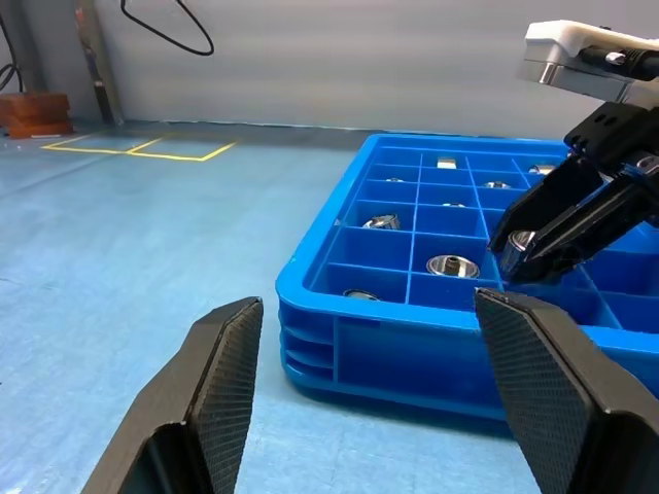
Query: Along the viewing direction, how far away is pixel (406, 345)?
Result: The estimated depth of pixel (406, 345) from the camera is 0.179 meters.
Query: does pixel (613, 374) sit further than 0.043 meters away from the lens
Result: Yes
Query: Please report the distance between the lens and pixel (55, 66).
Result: Pixel (55, 66) sits 0.828 meters from the camera.
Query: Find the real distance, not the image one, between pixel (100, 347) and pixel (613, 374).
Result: Pixel (100, 347) and pixel (613, 374) sit about 0.259 meters from each other.
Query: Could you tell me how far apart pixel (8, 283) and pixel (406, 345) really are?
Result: Measured in 3D, the distance from pixel (8, 283) to pixel (406, 345) is 0.305 meters.
